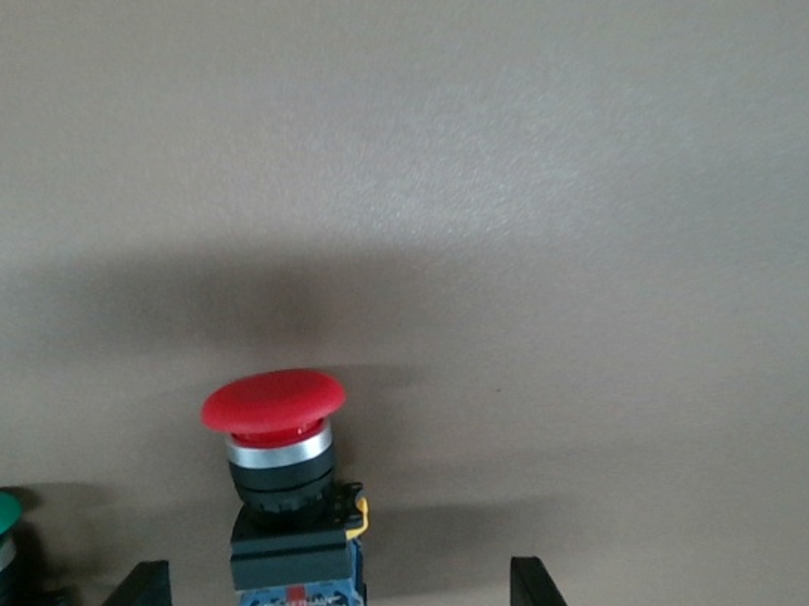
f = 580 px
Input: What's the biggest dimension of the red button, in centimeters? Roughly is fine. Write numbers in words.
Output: four centimetres
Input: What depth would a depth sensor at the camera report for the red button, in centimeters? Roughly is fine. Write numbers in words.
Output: sixteen centimetres
